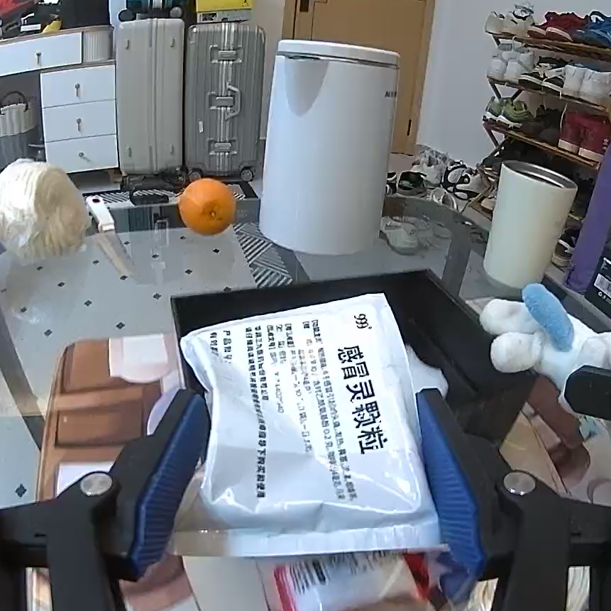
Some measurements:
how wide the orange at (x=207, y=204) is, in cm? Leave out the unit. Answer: 6.3
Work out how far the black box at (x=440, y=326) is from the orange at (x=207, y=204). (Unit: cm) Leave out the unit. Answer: 28.4
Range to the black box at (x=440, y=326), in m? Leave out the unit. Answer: 0.288
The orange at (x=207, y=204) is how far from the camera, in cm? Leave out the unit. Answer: 45.4
